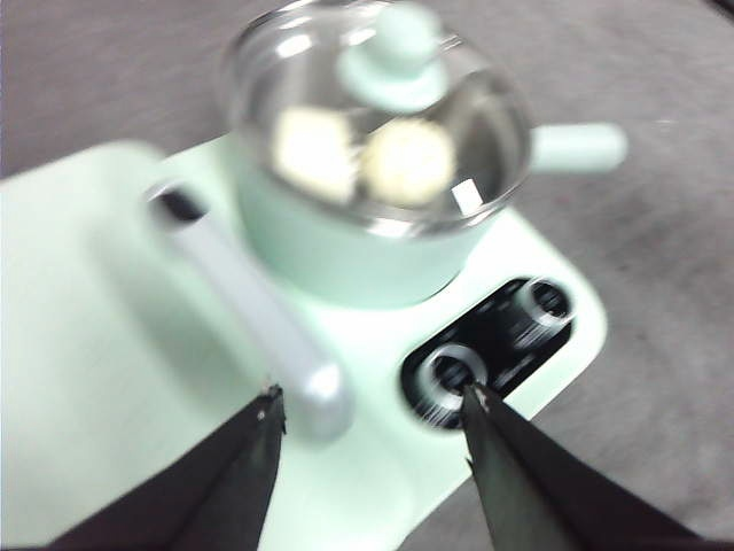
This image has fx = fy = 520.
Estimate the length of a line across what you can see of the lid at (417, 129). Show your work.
True size ≈ 15.8 cm
Endpoints: (237, 39), (519, 180)
Size in the image = sqrt((519 - 237)^2 + (180 - 39)^2) = 315 px
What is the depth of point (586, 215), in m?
0.46
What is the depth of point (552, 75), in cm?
55.3
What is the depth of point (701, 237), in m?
0.48
